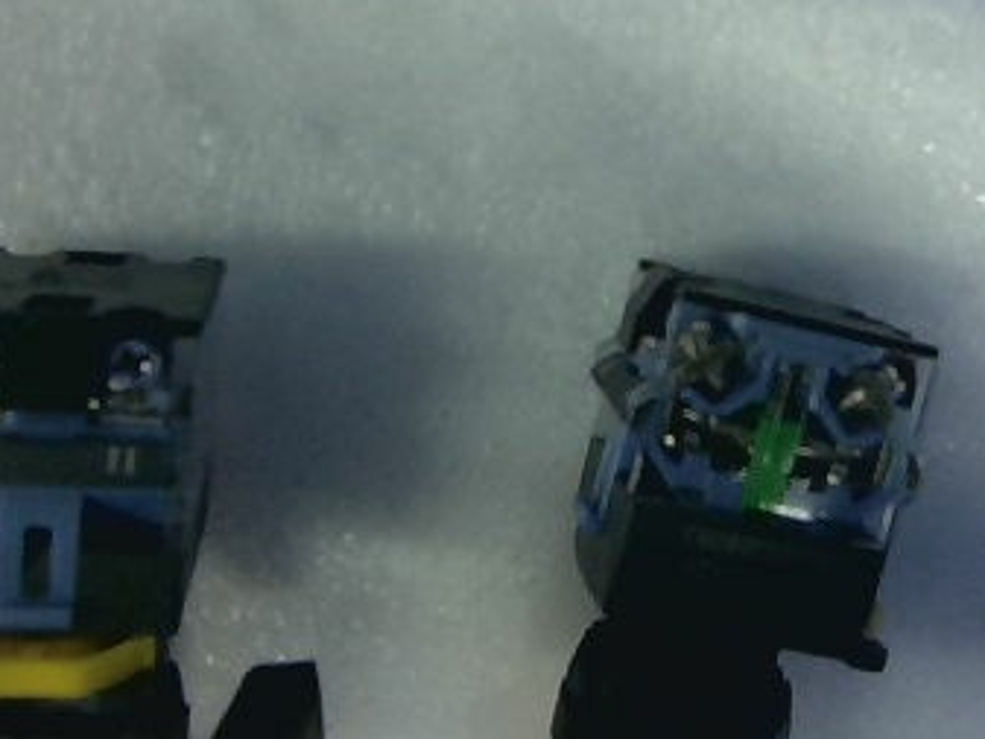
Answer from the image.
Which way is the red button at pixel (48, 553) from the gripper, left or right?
Left for the red button at pixel (48, 553).
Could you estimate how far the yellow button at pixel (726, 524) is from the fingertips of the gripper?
roughly 2.1 cm
